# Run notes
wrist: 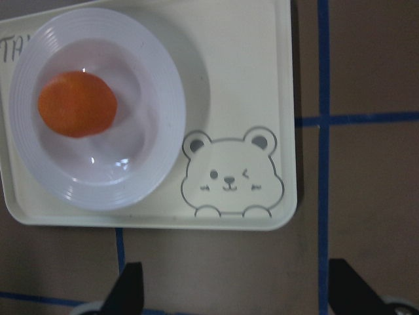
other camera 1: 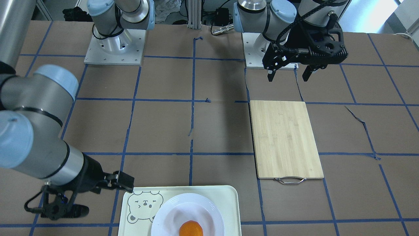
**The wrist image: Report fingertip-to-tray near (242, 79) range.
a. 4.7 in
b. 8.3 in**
b. 8.3 in

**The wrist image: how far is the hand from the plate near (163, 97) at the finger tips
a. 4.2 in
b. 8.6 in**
b. 8.6 in

